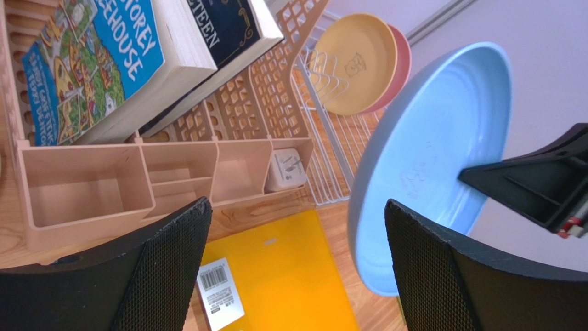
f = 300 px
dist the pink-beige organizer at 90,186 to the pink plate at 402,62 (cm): 56.4
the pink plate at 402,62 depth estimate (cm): 59.6
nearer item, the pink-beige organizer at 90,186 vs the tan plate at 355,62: pink-beige organizer
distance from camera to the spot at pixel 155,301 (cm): 9.3
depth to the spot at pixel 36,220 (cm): 27.3
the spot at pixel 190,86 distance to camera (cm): 23.9
